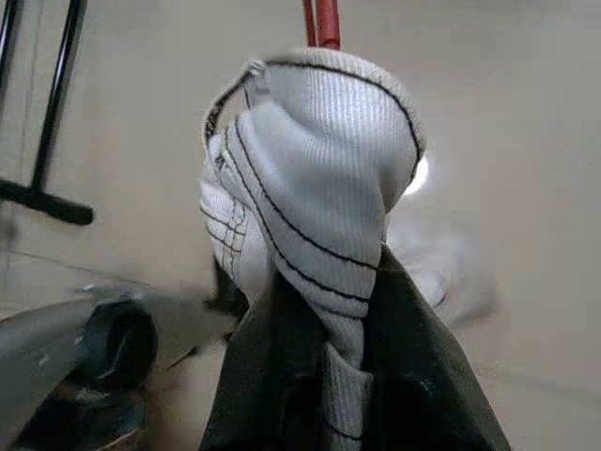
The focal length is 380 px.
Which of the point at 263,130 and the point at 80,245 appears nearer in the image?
the point at 263,130

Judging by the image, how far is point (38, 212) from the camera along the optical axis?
2.648 ft

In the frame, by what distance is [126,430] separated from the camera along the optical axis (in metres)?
0.650

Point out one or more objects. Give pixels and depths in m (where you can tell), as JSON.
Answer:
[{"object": "red hanger", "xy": [319, 21]}, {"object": "grey ribbed garment", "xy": [310, 179], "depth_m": 0.063}]

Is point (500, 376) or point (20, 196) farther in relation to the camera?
point (20, 196)

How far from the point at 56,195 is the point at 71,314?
54.6 centimetres

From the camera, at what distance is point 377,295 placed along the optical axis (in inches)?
2.56

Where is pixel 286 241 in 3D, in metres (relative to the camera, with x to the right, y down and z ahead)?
(-0.002, 0.003, 0.066)

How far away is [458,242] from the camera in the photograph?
0.588 metres

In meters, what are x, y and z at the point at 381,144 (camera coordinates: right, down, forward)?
(0.013, -0.013, 0.062)

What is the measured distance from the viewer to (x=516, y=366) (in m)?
0.587

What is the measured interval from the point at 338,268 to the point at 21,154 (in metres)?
0.957

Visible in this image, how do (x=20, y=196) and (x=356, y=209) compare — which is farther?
(x=20, y=196)

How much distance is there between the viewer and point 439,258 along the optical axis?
0.594 m

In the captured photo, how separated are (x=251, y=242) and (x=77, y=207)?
803 mm

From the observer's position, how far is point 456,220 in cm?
58.9

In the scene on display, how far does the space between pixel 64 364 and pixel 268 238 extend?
1.123ft

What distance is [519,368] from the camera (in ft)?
1.925
